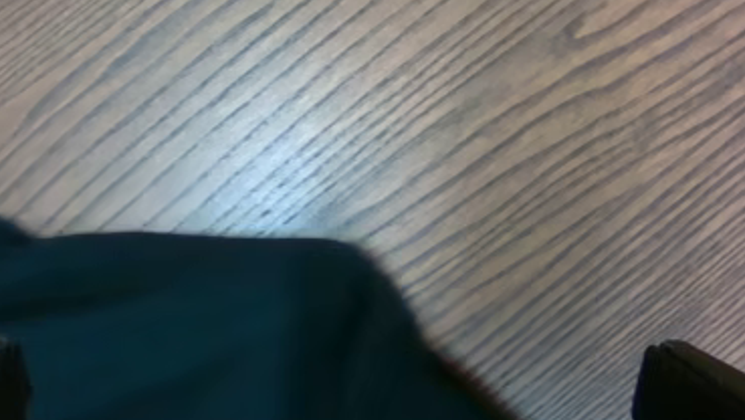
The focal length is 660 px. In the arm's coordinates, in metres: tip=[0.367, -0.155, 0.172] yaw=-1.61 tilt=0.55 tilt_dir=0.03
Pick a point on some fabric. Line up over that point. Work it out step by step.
Fabric: at (241, 378)
Spot straight below the gripper: (349, 267)
Offset right in the picture ≈ -0.042 m
Offset up in the picture ≈ -0.044 m
Picture right, in the arm's axes = (cos(yaw), sin(yaw)) = (cos(-1.61), sin(-1.61)) = (-0.039, -0.999)
Picture up, in the arm's axes = (-sin(yaw), cos(yaw)) = (0.999, -0.039)
Move = offset right × picture right + offset up × picture up = -0.042 × (-0.039, -0.999) + (-0.044) × (0.999, -0.039) = (-0.042, 0.044) m
New position = tip + move = (0.367, -0.155) + (-0.042, 0.044) = (0.325, -0.111) m
Distance to move = √((-0.042)² + 0.044²) = 0.061 m
Already lined up (within 0.02 m)? 0.061 ≥ 0.02, so no
